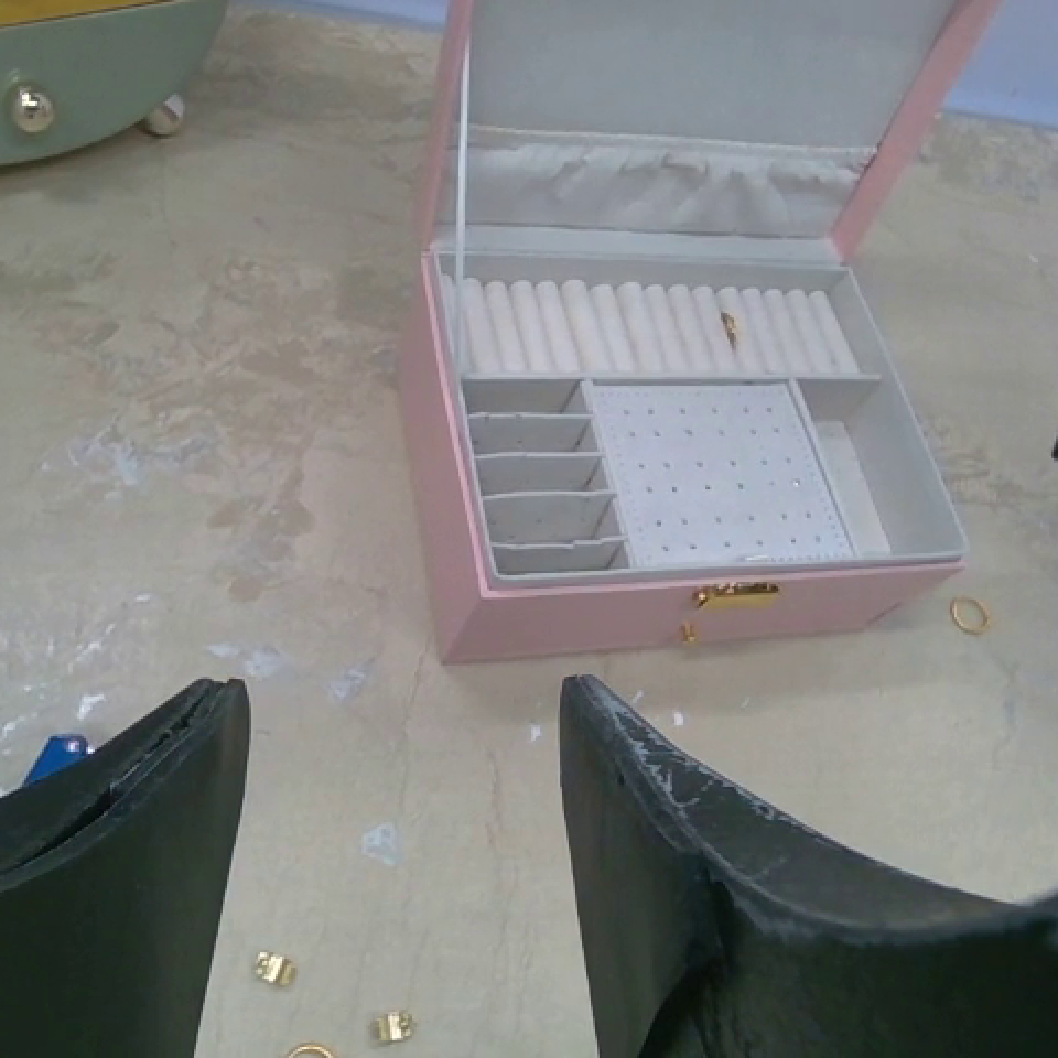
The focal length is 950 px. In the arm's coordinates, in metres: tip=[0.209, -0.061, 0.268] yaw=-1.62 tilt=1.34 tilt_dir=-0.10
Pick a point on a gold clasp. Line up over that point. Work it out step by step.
Gold clasp: at (726, 596)
Going straight down, the gripper lands at: (295, 912)
Error right in the picture ≈ 0.163 m
Error up in the picture ≈ 0.118 m
Picture right, in the arm's axes = (cos(yaw), sin(yaw)) = (cos(-1.62), sin(-1.62)) = (-0.049, -0.999)
Picture up, in the arm's axes = (-sin(yaw), cos(yaw)) = (0.999, -0.049)
Move = error right * picture right + error up * picture up = 0.163 * (-0.049, -0.999) + 0.118 * (0.999, -0.049) = (0.110, -0.169) m
New position = tip + move = (0.209, -0.061) + (0.110, -0.169) = (0.319, -0.230) m
Length of the move = sqrt(0.110^2 + (-0.169)^2) = 0.202 m
Lined up before the move (within 0.02 m)? 0.202 >= 0.02, so no
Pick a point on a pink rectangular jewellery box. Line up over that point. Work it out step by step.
Pink rectangular jewellery box: at (679, 483)
Going straight down, the gripper lands at: (295, 912)
Error right in the picture ≈ 0.147 m
Error up in the picture ≈ 0.168 m
Picture right, in the arm's axes = (cos(yaw), sin(yaw)) = (cos(-1.62), sin(-1.62)) = (-0.049, -0.999)
Picture up, in the arm's axes = (-sin(yaw), cos(yaw)) = (0.999, -0.049)
Move = error right * picture right + error up * picture up = 0.147 * (-0.049, -0.999) + 0.168 * (0.999, -0.049) = (0.161, -0.155) m
New position = tip + move = (0.209, -0.061) + (0.161, -0.155) = (0.370, -0.216) m
Length of the move = sqrt(0.161^2 + (-0.155)^2) = 0.223 m
Lined up before the move (within 0.02 m)? 0.223 >= 0.02, so no
